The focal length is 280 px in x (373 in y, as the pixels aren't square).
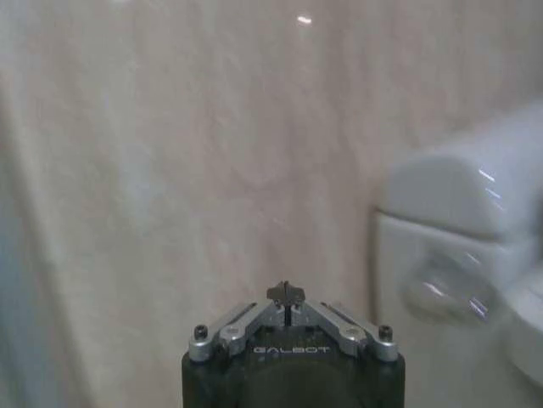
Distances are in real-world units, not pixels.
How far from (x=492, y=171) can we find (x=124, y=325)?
13.61 inches

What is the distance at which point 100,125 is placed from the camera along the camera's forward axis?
0.799 ft

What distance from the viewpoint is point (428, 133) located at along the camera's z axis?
399 millimetres

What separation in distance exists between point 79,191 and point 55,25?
0.351 feet

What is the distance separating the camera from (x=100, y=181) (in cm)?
24.3

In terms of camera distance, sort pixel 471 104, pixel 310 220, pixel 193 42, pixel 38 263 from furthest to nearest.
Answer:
pixel 471 104
pixel 310 220
pixel 193 42
pixel 38 263

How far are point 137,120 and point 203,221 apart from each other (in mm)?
93

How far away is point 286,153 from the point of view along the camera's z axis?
310 mm

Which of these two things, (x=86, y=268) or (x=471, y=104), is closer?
(x=86, y=268)

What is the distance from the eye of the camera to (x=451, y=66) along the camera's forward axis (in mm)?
417

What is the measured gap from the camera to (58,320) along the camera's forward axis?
0.233 m

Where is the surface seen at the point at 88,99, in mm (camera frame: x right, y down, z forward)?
(-161, -72, 240)

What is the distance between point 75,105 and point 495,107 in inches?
23.38

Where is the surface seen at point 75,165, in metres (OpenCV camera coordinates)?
(-0.170, -0.028, 0.237)

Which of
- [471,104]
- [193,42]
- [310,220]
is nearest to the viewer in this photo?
[193,42]

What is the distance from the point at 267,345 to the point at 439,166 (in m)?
0.233

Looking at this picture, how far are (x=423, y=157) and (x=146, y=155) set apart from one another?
0.922 ft

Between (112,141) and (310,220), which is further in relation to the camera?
(310,220)

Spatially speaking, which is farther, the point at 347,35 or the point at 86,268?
the point at 347,35

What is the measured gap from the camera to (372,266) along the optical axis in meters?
0.359

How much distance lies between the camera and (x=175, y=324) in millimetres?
265

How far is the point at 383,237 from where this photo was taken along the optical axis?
0.339 metres

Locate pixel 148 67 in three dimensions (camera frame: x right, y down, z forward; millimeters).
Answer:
(-116, -99, 258)
